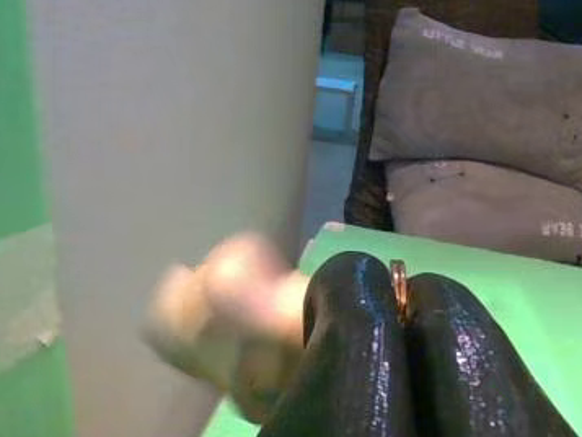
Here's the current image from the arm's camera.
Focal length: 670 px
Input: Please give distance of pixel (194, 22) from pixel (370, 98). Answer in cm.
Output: Around 70.0 centimetres, point to point.
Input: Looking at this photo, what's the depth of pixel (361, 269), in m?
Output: Maybe 0.092 metres.
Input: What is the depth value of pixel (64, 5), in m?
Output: Somewhere near 0.286 metres.
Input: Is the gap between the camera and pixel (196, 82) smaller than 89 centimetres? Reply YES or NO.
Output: YES
